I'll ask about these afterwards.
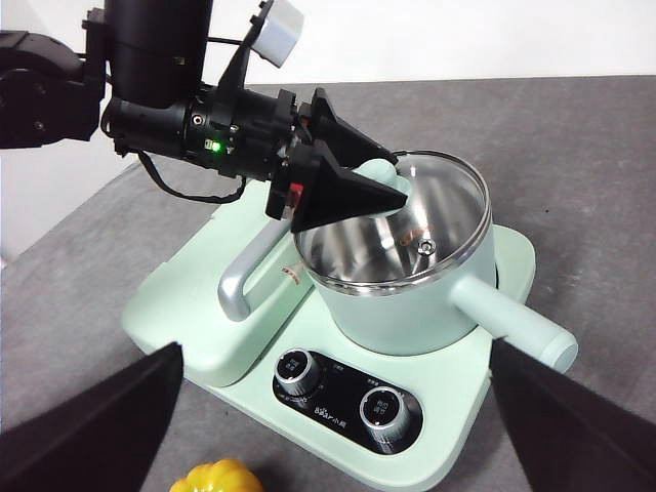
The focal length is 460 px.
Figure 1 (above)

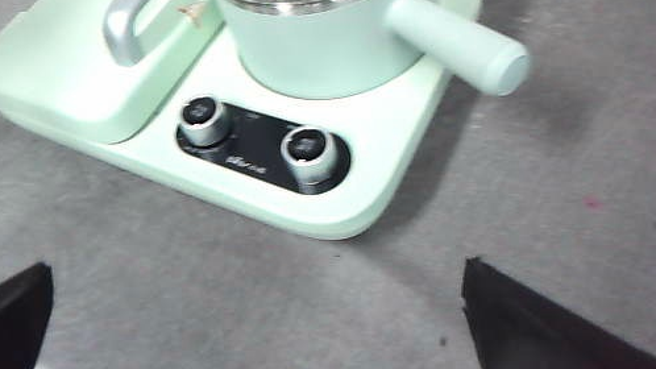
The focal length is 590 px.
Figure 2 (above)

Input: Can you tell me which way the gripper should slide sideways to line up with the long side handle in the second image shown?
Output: left
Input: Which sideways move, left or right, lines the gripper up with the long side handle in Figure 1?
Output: right
